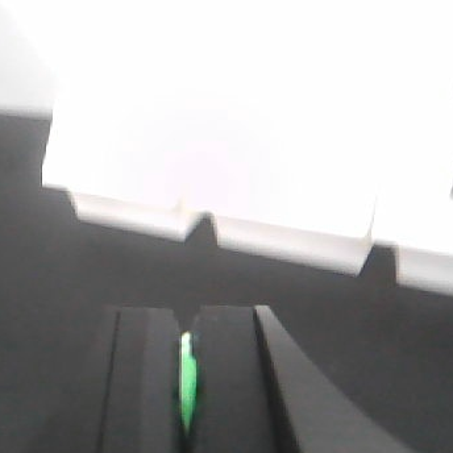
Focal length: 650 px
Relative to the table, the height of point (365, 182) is 8 cm.
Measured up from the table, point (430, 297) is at 0 cm.
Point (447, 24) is 13 cm above the table.
